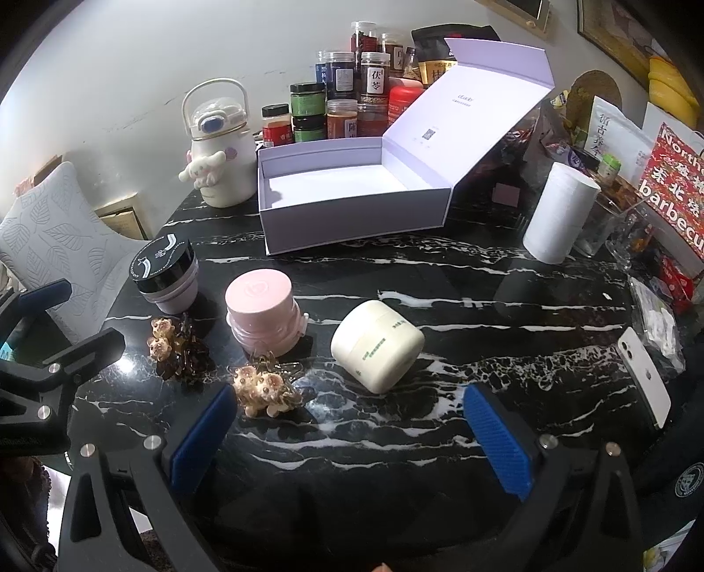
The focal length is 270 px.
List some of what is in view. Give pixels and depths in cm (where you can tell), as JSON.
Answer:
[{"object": "black-lidded jar", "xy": [165, 272], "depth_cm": 18.6}, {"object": "white cylinder", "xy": [559, 211], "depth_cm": 24.2}, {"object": "open lavender box", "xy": [352, 194]}, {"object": "pink jar", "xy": [258, 309], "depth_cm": 17.3}, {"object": "cream jar", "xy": [378, 346], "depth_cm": 16.5}, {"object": "white phone", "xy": [642, 382]}]

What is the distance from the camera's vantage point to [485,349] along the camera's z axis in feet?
0.71

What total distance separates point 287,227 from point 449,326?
189 mm

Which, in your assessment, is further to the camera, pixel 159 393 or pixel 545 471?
pixel 159 393

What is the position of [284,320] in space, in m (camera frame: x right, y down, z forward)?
(-0.047, 0.012, 0.192)

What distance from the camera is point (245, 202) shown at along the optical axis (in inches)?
14.77

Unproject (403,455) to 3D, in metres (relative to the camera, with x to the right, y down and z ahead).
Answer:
(0.038, 0.104, 0.164)

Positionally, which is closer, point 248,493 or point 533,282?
point 248,493

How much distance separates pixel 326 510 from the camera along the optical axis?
0.14 metres

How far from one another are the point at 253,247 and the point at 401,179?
258mm

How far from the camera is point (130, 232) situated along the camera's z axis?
0.76 m

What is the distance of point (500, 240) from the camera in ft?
1.06

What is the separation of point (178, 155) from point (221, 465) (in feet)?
2.74

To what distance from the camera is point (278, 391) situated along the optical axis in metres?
0.15

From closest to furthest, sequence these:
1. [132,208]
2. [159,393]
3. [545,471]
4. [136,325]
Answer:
[545,471], [159,393], [136,325], [132,208]

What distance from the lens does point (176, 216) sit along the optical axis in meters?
0.37

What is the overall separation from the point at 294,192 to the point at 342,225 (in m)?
0.15

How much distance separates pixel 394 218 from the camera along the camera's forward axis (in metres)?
0.30
